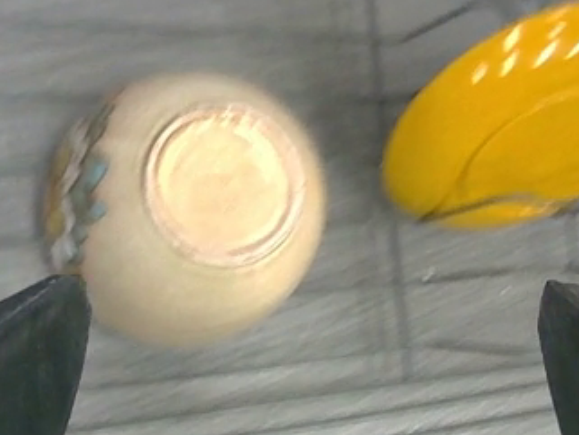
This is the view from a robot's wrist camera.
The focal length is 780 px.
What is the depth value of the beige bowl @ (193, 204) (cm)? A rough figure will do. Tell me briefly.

From the viewpoint of this photo, the beige bowl @ (193, 204) is 28 cm away.

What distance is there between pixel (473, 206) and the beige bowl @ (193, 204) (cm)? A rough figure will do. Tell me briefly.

The distance separating pixel (473, 206) and the beige bowl @ (193, 204) is roughly 15 cm.

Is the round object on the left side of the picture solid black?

No, it is not solid black.

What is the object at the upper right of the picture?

A yellow dish

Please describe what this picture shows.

A slightly blurred view shows an upturned beige bowl with a decorated side and a yellow dish on a grey, streaked surface, with dark gripper fingers at the lower left and right edges.

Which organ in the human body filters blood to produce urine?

The kidney

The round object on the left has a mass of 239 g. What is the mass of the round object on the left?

239 g

